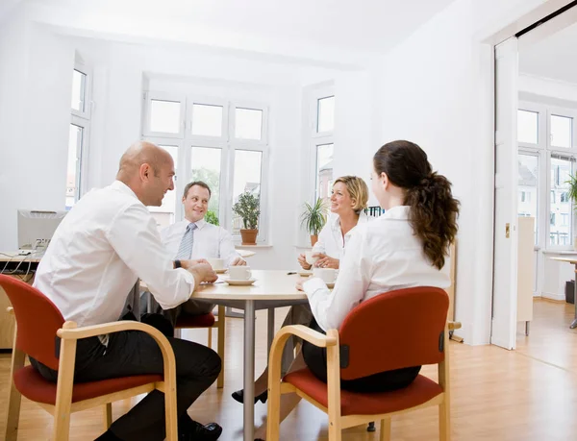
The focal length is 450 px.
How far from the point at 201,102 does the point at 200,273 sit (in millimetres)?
5868

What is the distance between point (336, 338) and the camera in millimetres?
1322

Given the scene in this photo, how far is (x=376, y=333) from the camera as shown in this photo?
1.35 m

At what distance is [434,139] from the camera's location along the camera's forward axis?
4.85 metres

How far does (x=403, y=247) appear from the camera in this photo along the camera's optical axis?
1.46m

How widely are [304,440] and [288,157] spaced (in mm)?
5407

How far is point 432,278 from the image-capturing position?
1516 mm

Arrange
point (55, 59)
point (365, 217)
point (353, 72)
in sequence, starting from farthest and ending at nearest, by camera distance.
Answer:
1. point (353, 72)
2. point (55, 59)
3. point (365, 217)

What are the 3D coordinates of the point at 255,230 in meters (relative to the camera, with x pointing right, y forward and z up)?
(-0.51, 6.98, -0.15)

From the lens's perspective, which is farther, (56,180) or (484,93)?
(56,180)

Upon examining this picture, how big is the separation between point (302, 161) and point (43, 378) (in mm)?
5893

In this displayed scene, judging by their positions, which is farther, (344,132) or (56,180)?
(344,132)

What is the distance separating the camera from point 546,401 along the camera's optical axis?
2822 millimetres

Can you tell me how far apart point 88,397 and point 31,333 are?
29 cm

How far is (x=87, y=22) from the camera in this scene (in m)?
5.06

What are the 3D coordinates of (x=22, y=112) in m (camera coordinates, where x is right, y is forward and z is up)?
(-2.97, 5.06, 1.20)

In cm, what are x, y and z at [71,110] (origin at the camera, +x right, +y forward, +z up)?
(-278, 582, 142)

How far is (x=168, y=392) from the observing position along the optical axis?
1.58m

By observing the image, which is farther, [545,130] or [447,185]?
[545,130]

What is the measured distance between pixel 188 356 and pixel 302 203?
549 cm

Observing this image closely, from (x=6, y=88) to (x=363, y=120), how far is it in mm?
4398

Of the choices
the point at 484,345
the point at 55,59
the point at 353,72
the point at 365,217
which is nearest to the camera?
the point at 365,217

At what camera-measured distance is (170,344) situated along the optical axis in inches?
66.1
